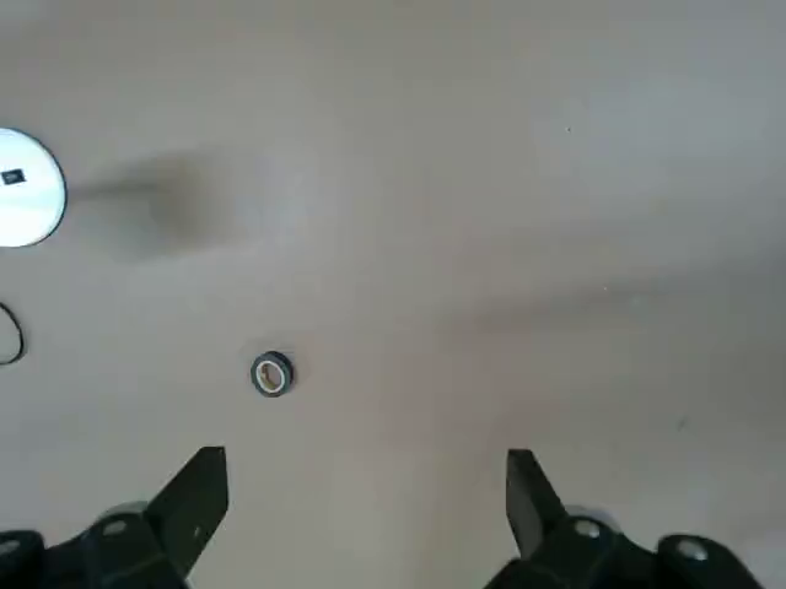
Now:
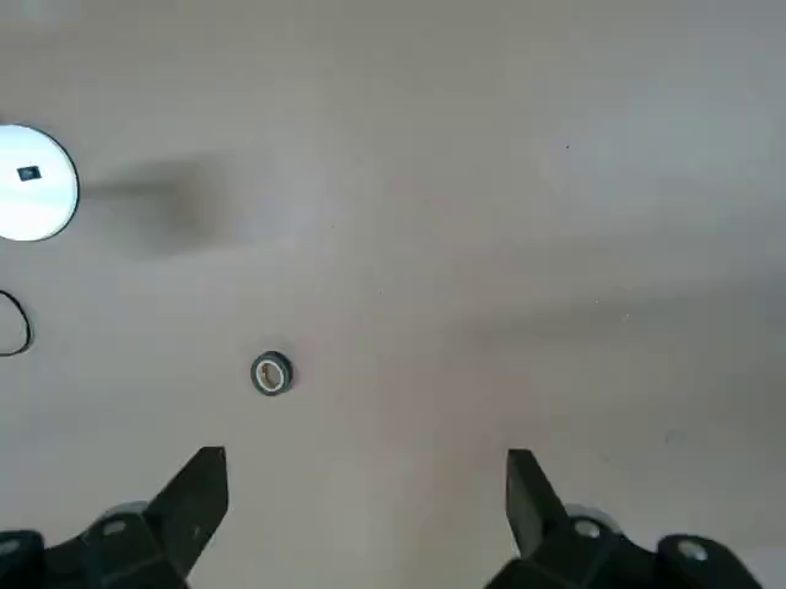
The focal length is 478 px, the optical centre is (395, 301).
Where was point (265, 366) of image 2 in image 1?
[265, 366]
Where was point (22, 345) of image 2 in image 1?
[16, 354]
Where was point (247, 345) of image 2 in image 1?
[245, 347]
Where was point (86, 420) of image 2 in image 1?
[85, 427]
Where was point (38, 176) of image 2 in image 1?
[22, 179]
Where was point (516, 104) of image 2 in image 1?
[513, 88]
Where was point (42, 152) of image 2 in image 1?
[25, 155]
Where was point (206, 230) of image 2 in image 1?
[198, 229]
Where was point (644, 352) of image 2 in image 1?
[652, 339]
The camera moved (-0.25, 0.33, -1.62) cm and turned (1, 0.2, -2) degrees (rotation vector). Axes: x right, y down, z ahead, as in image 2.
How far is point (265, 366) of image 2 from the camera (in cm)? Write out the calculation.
In image 1: (265, 366)
Lens distortion: small
Without the rotation = (265, 366) rotated by (-1, -0.2, 2) degrees = (261, 370)
Parallax in x = 261 - 265 = -4 px, too small to triangulate
Depth ≈ 60.7 cm
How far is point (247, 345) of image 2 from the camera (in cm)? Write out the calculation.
In image 1: (245, 347)
Lens distortion: small
Without the rotation = (245, 347) rotated by (-1, -0.2, 2) degrees = (241, 350)
Parallax in x = 241 - 247 = -6 px, too small to triangulate
Depth ≈ 61.4 cm
